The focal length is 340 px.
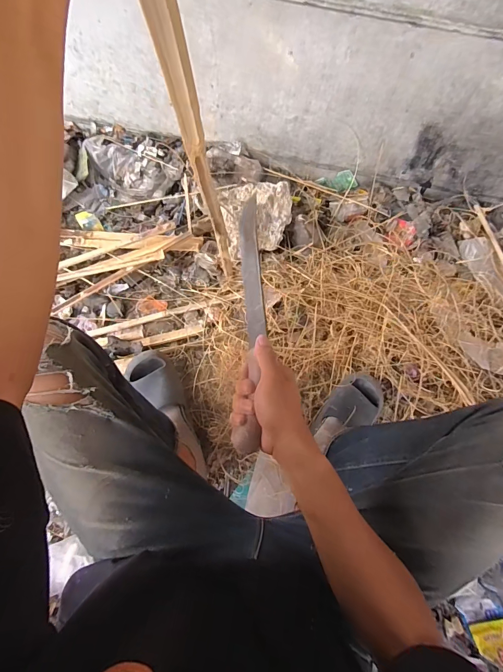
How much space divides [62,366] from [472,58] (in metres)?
1.01

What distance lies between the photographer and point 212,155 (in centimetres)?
104.7

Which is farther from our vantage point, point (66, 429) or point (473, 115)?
point (473, 115)

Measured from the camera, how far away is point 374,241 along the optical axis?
1.05 m

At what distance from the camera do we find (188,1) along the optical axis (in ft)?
2.45

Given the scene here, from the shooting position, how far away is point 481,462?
0.41m

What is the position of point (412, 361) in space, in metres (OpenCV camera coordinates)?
(0.425, 0.068, 0.906)

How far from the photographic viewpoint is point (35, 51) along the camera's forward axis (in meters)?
0.20

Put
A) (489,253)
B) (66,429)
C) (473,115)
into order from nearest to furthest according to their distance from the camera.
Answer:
(66,429) → (473,115) → (489,253)

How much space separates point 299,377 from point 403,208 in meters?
0.64

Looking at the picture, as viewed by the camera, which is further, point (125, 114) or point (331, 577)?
point (125, 114)

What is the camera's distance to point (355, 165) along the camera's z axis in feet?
3.39

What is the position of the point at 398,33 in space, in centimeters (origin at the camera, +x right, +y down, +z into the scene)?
(31.2, -64.0, 73.1)

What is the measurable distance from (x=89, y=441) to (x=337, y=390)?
0.59 m

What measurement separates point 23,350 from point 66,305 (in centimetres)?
73.9

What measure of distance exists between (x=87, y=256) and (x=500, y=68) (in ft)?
3.54

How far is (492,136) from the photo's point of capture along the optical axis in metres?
0.89

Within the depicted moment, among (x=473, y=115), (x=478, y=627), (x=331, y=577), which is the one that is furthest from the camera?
(x=473, y=115)

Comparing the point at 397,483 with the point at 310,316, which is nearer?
the point at 397,483

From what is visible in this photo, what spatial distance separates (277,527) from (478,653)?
1.913 ft

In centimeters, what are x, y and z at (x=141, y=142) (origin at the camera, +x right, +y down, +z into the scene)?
(-34.0, -59.5, 106.0)

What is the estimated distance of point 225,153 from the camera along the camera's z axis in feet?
3.45

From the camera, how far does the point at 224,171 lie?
1048 millimetres
